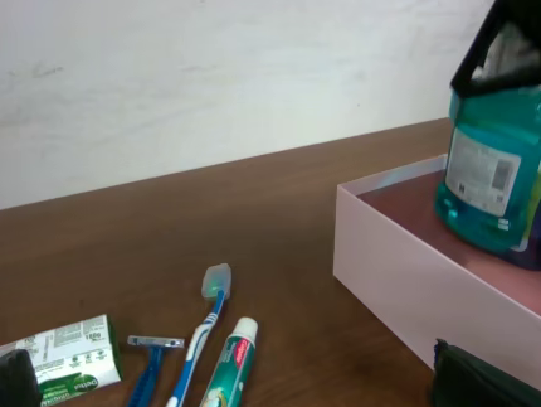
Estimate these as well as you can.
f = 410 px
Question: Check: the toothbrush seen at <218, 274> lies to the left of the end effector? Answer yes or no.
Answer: yes

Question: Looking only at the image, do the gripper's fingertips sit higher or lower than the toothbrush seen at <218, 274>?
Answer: lower

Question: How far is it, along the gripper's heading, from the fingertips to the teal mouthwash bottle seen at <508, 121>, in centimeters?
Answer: 21.4 centimeters

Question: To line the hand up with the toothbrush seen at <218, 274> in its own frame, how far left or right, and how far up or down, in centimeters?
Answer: 1.7 centimeters to the left / 13.4 centimeters down

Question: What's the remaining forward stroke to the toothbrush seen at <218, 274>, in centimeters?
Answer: 24.8 centimeters

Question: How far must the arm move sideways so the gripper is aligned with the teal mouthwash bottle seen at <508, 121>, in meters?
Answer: 0.189 meters to the right

